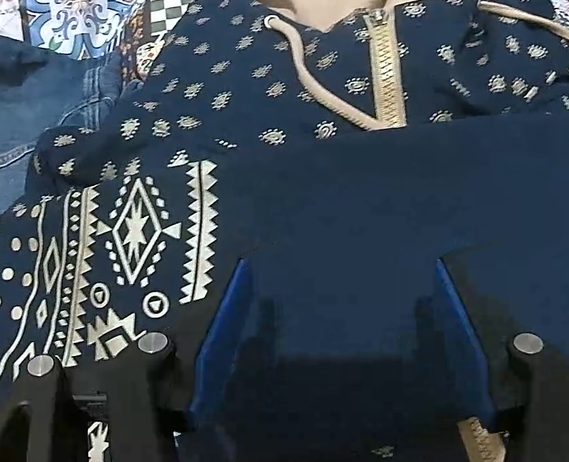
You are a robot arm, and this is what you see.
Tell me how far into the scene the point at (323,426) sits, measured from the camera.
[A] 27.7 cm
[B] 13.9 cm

[B]

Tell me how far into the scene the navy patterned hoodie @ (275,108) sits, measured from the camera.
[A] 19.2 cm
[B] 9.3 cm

[A]

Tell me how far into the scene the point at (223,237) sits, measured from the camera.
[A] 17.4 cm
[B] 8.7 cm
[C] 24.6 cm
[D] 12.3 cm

[A]

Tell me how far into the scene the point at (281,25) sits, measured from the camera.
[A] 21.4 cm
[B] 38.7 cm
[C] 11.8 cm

[A]

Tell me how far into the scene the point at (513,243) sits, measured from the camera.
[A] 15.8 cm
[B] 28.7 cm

[A]

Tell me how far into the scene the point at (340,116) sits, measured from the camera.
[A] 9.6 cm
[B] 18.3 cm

[B]

